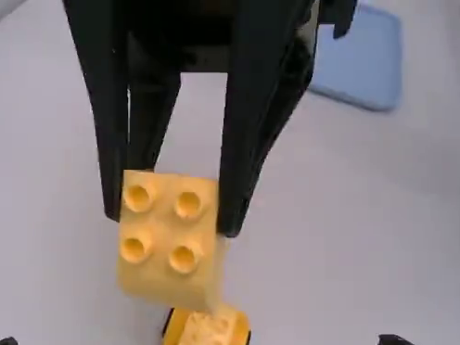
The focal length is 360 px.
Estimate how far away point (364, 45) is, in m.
0.55
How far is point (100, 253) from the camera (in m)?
0.31
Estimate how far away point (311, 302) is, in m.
0.31
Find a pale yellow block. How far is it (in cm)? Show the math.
Position in the image: (170, 258)
Endpoints: (166, 304), (176, 175)
Size in pixels = √((176 − 166)² + (304 − 175)²) = 129 px
Real size ≈ 4.2 cm
Depth = focal length × real size ÷ size in pixels = 360 × 4.2 ÷ 129 = 11.7 cm
